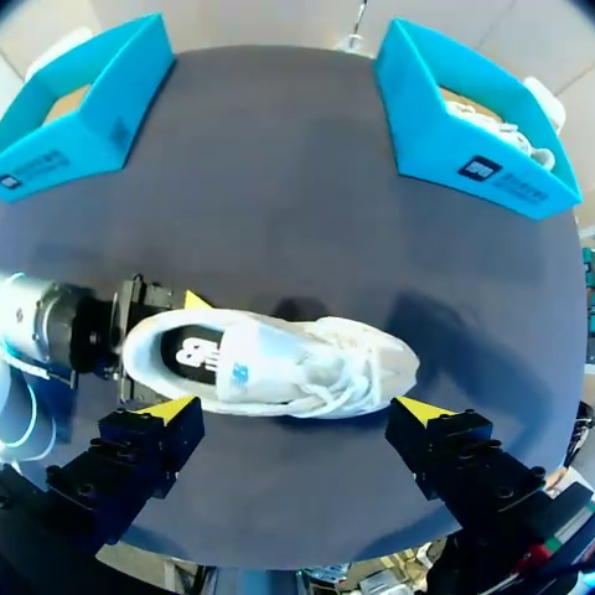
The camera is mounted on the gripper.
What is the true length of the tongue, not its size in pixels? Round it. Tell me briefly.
That's around 10 cm.
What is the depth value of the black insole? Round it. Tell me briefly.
I'd estimate 24 cm.
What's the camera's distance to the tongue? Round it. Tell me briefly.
Approximately 20 cm.
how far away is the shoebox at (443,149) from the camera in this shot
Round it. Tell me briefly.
Estimated at 24 cm.
